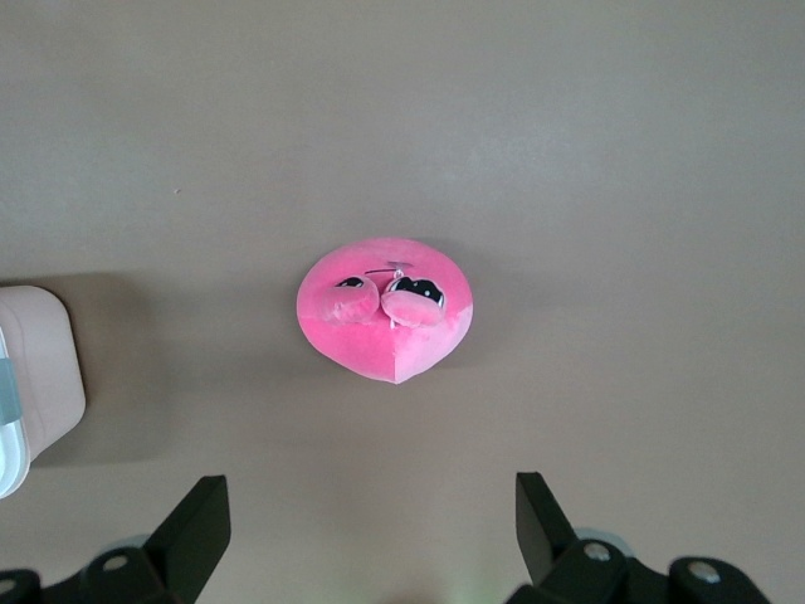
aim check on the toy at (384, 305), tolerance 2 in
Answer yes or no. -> Yes.
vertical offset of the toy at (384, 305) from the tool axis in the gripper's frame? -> 1.1 in up.
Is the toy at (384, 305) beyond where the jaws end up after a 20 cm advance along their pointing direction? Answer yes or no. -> Yes.
